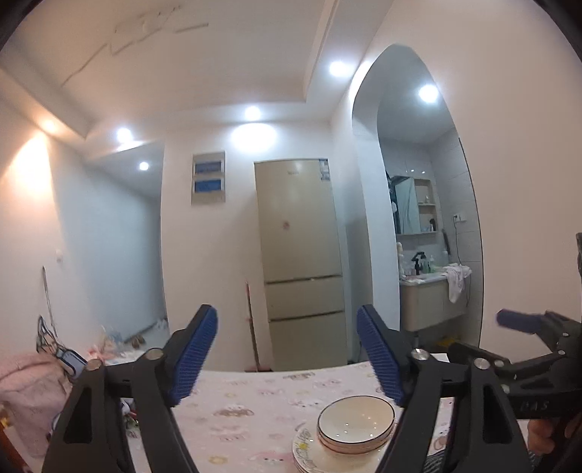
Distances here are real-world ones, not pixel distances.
Determine the distance from the point at (367, 161) to the point at (471, 286). Roughly is fine.
Answer: 1.6 metres
Please compare the point at (478, 171) and the point at (262, 413) and say which is nearer to the camera.
Answer: the point at (262, 413)
Distance between the point at (478, 171) and the point at (262, 413) please
Roughly is fine.
Answer: 1.0 metres
Need to know how much deeper the point at (94, 268) is than the point at (367, 161). Roughly is fine.
Answer: 0.3 metres
Length of the straight line joining the point at (315, 153) and the point at (94, 268)? Roughly is fine.
Answer: 2.9 metres
Please report the distance between the lens and the point at (259, 371). Roughly is fine.
Answer: 1.6 metres
Need depth of the point at (471, 286) from the camera. Roughly is fine.
Answer: 1.8 metres
